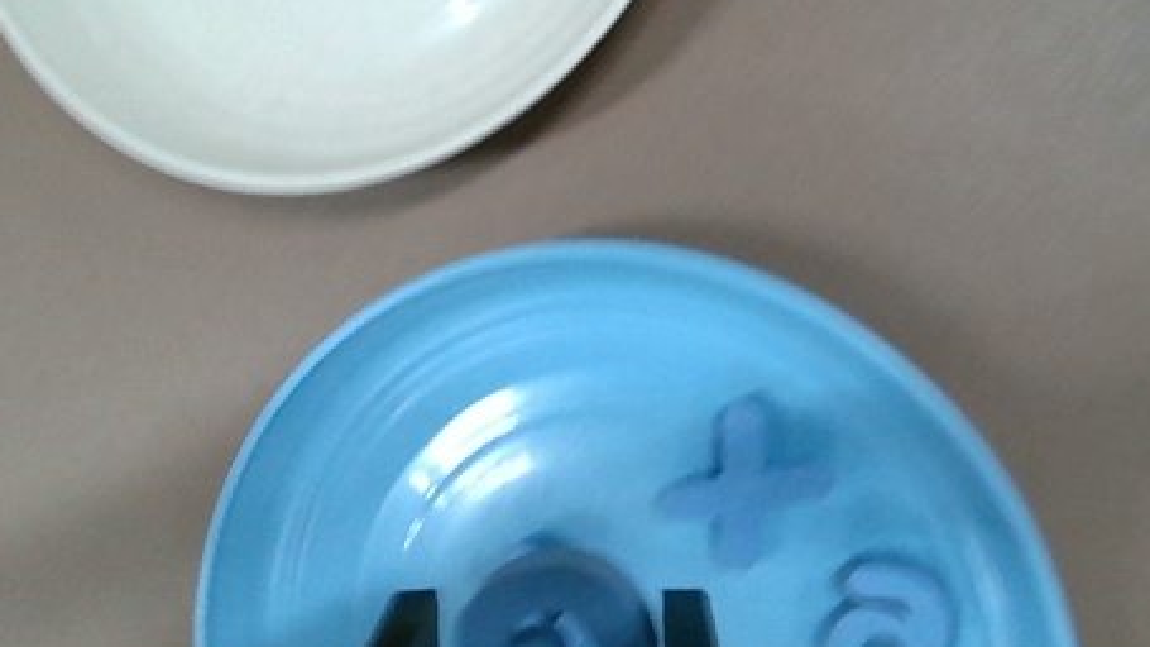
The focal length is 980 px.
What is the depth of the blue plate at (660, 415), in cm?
23.3
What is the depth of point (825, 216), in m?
0.226
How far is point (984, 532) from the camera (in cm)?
20.5
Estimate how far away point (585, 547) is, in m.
0.240
